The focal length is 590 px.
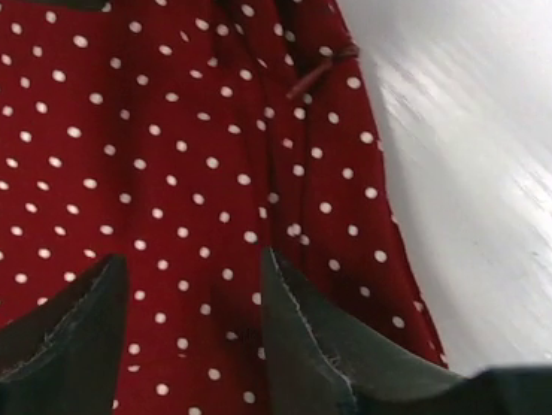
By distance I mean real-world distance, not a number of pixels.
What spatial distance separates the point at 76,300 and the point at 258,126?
8.7 cm

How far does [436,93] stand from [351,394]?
0.141 m

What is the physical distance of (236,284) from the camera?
17.8cm

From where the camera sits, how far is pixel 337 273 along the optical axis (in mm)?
173

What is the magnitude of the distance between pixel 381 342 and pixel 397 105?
0.379 ft

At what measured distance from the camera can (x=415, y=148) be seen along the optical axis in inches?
7.51

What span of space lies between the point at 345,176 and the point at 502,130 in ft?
0.167

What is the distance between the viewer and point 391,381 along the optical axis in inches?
2.88

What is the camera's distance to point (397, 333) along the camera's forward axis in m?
0.168

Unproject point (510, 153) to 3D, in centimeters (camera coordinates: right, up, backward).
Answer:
(6.9, 1.6, -18.2)

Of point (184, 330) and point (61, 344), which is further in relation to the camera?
point (184, 330)

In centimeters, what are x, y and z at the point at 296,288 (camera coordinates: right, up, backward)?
(0.4, -1.6, -11.5)

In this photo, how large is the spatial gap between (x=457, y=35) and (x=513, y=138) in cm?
3.5

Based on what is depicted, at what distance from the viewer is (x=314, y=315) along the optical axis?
102 mm

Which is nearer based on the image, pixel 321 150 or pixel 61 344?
pixel 61 344

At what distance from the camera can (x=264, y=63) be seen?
0.571ft

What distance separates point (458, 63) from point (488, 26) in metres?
0.013

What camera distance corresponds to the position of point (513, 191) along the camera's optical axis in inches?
7.20

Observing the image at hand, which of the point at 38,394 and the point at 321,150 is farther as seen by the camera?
the point at 321,150

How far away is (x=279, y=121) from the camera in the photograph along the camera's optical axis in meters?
0.175

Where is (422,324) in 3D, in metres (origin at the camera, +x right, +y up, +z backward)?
(0.040, -0.032, -0.170)
